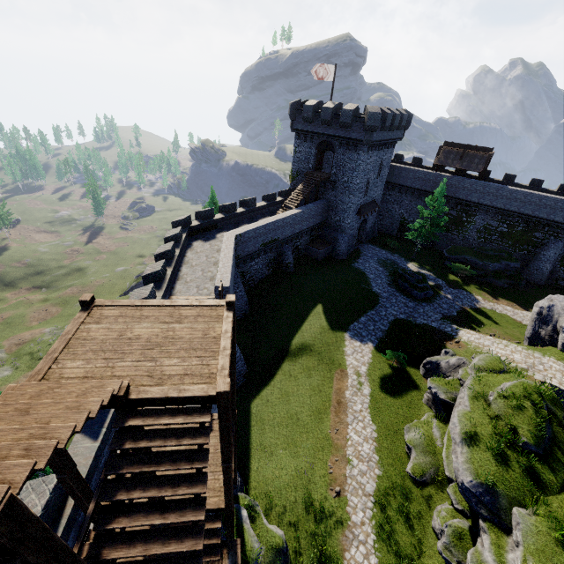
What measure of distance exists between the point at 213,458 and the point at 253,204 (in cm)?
2642

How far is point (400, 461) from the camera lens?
16.5 m

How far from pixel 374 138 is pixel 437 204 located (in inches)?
440

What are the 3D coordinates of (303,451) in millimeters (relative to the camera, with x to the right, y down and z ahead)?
(1348, 10593, 17609)

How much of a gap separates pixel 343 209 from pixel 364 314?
14.8 meters

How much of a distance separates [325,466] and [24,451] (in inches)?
661

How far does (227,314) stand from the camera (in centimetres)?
789

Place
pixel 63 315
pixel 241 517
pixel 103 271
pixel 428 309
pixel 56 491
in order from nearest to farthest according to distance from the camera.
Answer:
pixel 56 491 → pixel 241 517 → pixel 428 309 → pixel 63 315 → pixel 103 271

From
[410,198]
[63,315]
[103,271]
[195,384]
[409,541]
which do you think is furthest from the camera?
[103,271]

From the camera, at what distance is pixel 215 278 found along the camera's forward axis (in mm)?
21000

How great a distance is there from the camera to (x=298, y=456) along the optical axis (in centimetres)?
1734

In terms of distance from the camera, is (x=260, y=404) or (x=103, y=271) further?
(x=103, y=271)

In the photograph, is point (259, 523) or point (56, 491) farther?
point (259, 523)

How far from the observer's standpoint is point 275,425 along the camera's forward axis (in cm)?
1956

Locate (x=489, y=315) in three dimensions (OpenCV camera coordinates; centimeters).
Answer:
(2178, 356, 2959)

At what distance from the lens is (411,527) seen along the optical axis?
13.9 metres

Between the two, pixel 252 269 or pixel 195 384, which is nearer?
pixel 195 384

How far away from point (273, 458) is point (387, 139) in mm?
35122

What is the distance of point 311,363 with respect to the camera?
23.6m

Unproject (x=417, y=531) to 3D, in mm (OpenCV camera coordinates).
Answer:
(6622, 12230, 13805)

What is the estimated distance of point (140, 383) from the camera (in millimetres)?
5902

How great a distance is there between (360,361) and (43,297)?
68498 millimetres

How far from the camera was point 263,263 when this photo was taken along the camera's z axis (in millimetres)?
31391
